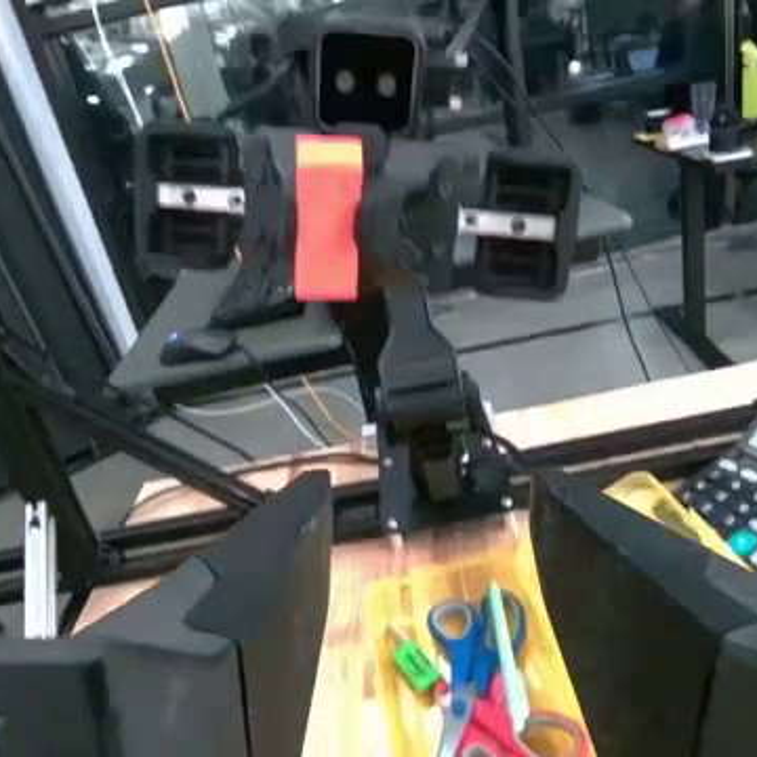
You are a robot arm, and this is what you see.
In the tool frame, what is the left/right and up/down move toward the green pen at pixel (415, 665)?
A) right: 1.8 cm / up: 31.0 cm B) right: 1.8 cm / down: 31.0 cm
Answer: B
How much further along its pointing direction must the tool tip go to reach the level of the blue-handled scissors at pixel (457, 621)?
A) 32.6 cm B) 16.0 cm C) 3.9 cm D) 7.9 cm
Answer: A
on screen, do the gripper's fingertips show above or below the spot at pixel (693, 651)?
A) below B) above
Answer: B
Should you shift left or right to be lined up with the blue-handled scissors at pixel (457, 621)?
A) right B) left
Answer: A
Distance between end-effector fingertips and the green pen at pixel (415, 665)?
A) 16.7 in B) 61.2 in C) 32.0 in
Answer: A
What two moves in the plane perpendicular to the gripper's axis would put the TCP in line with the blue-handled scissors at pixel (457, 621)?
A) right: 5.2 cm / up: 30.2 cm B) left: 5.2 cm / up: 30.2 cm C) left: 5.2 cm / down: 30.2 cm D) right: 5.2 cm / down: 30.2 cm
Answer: D
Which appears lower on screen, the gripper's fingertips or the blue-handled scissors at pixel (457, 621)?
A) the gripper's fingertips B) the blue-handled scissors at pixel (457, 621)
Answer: B
